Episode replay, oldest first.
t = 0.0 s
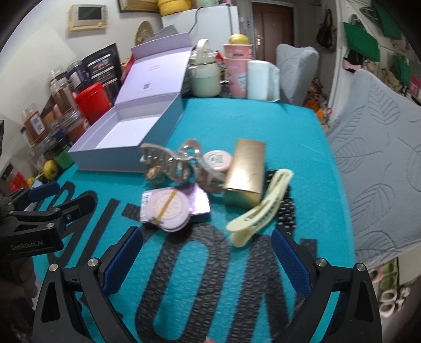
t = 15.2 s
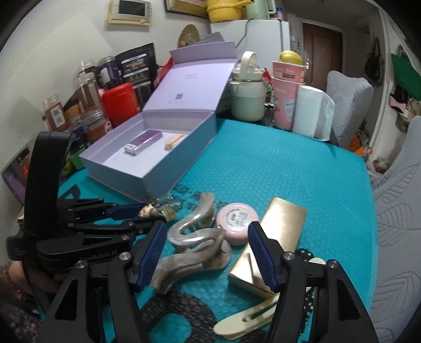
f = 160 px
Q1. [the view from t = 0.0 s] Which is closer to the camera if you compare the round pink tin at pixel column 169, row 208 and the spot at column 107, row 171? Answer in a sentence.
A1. The round pink tin at pixel column 169, row 208 and the spot at column 107, row 171 differ in depth, and the closer of them is the round pink tin at pixel column 169, row 208.

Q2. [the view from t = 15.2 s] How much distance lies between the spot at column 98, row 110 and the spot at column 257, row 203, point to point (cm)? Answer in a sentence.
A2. The straight-line distance between the spot at column 98, row 110 and the spot at column 257, row 203 is 43.5cm.

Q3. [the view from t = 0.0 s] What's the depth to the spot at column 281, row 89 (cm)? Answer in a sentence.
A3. The camera sees the spot at column 281, row 89 at a depth of 55.2cm.

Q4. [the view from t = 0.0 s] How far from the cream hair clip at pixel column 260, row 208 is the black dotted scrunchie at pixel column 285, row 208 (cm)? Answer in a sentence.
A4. The direct distance between the black dotted scrunchie at pixel column 285, row 208 and the cream hair clip at pixel column 260, row 208 works out to 3.0cm.

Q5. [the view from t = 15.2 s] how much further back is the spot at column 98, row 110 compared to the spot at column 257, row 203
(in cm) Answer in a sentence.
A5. The spot at column 98, row 110 sits deeper in the scene than the spot at column 257, row 203, by 12.2cm.

